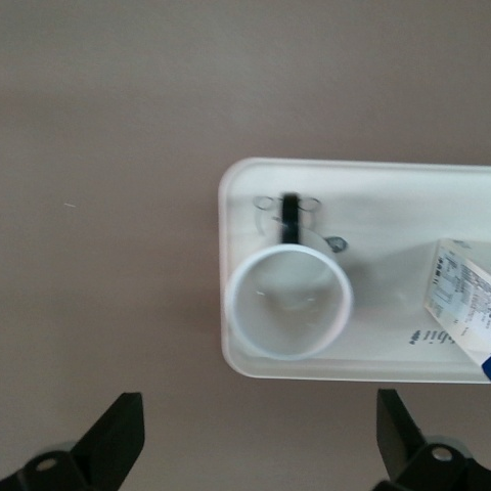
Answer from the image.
How far to the left or right of where the gripper is pointing is the cup? Report lengths in m. Return JSON. Positive means right. -> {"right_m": 0.011}
Robot, how far forward along the approach axis is the cup from your fingertips? Report lengths in m. Return JSON. -> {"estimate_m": 0.225}
